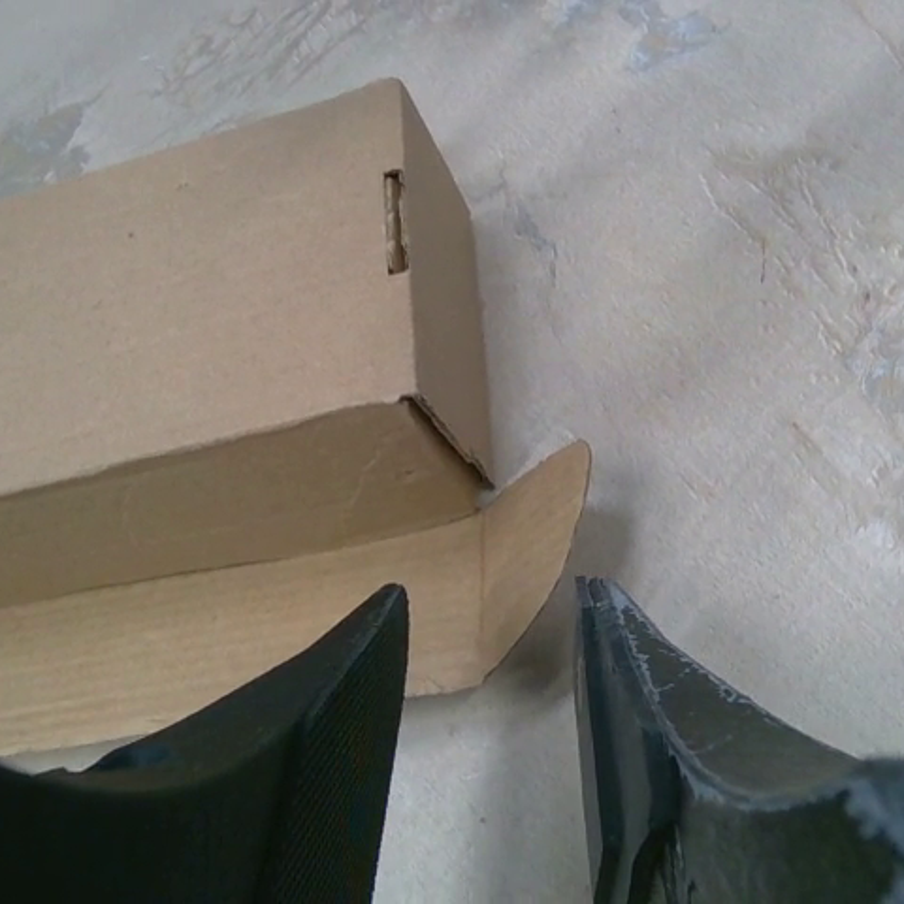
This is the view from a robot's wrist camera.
- How much approach distance remains between the fingertips and the narrow cardboard strip located at (x=80, y=669)?
- 0.5 inches
- what sideways move puts the gripper in line with the box located at (x=112, y=424)?
A) right by 3.3 inches B) left by 3.3 inches
- B) left by 3.3 inches
- Work out how far the box located at (x=112, y=424) is from the camera's viewpoint.
A) 6.7 inches B) 12.4 inches
- A) 6.7 inches
- does the gripper need to shift right to line up with the narrow cardboard strip located at (x=80, y=669)
A) Yes B) No
- B) No
